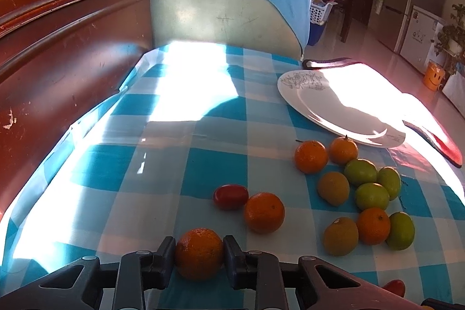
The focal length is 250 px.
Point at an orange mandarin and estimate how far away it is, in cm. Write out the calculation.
Pixel: (199, 252)
Edges: (199, 227), (199, 280)
Size in the image = 280 - 227 = 53 px
True size ~ 3.0 cm
Depth = focal length * true size / size in the image = 250 * 3.0 / 53 = 14.2 cm
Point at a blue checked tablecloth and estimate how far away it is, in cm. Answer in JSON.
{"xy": [168, 159], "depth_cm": 22.8}
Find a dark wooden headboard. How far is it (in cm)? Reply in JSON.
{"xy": [36, 63], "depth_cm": 16.0}
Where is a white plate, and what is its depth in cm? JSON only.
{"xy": [336, 110], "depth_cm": 29.4}
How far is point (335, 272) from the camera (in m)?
0.080
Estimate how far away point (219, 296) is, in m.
0.149
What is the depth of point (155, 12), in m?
0.401
